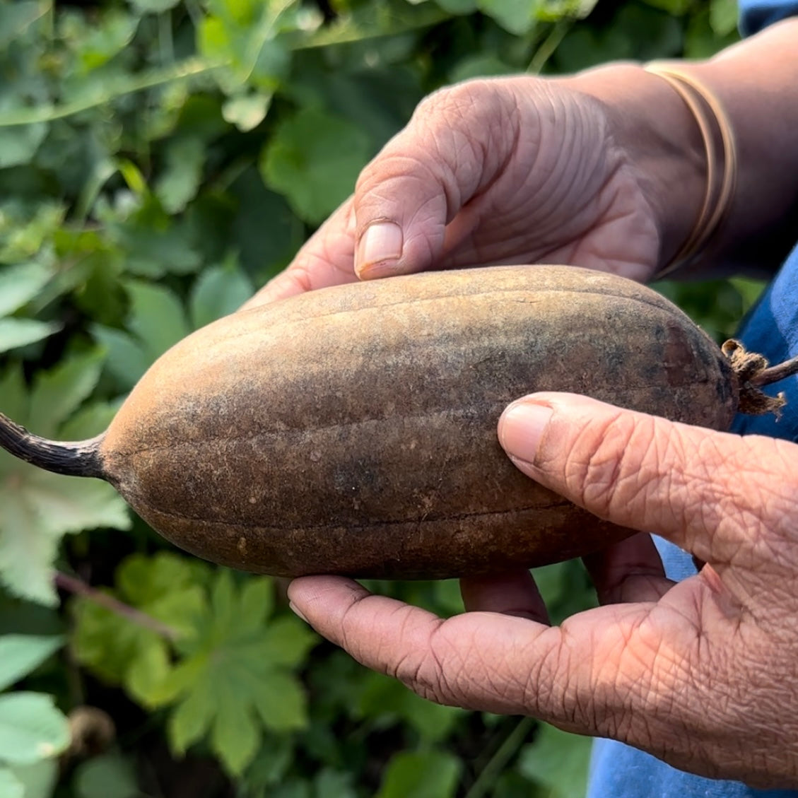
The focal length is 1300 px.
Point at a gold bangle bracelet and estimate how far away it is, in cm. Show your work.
Location: (729, 153)
Edge pixels: (698, 80), (703, 251)
Size in pixels = √((703 − 698)² + (251 − 80)²) = 171 px
Real size ≈ 5.2 cm
Depth = focal length × real size ÷ size in pixels = 1300 × 5.2 ÷ 171 = 39.5 cm
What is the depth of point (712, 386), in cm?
30.9
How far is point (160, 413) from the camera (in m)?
0.312
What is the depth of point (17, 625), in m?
0.473
